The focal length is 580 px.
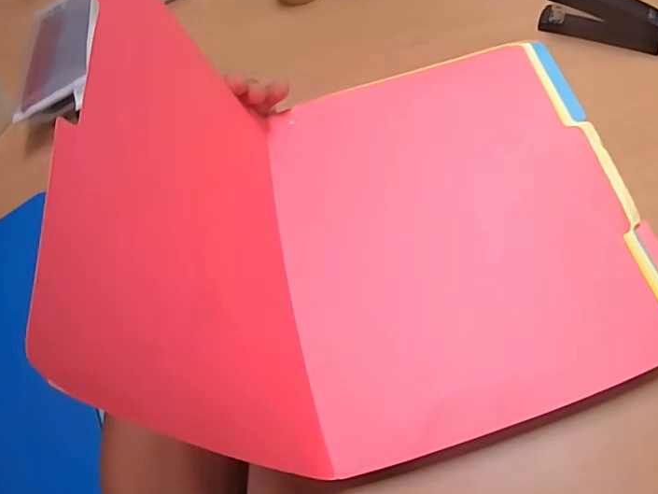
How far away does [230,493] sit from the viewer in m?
0.34

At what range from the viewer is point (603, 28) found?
0.45m

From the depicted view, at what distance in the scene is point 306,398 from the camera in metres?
0.35

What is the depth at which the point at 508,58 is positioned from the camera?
44.3 centimetres

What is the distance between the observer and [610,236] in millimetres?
355

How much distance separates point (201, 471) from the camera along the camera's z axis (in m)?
0.32
